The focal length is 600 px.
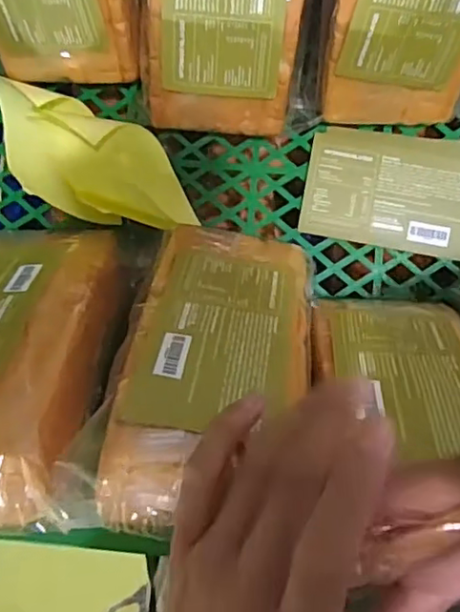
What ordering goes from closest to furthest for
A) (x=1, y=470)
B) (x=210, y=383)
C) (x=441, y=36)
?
(x=1, y=470)
(x=210, y=383)
(x=441, y=36)

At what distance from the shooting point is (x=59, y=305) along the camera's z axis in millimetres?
322

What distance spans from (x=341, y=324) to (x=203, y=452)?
136mm

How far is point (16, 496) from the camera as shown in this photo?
26.0 cm

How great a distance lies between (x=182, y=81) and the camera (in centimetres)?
35.8

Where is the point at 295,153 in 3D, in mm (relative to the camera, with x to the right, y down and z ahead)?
(46, -109, 413)

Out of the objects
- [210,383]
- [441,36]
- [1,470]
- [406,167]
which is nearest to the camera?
[1,470]

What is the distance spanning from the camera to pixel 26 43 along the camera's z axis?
1.206 ft

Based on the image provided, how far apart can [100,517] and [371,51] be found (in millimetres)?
286

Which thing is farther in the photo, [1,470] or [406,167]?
[406,167]

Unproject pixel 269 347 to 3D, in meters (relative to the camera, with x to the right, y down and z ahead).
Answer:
(0.020, 0.020, 0.305)

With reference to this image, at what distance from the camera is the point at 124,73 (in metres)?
0.39

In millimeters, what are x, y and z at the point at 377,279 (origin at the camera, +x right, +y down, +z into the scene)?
(103, -19, 414)

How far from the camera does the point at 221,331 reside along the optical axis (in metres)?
0.31

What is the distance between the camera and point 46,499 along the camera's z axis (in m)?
0.26

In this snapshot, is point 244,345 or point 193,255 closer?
point 244,345

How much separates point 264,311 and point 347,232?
0.12 m

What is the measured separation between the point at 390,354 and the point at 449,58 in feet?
0.60

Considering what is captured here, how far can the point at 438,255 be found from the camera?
411 millimetres

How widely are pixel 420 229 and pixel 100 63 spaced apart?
242mm

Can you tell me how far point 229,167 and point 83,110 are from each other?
107 millimetres

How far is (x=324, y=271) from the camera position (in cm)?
41.4
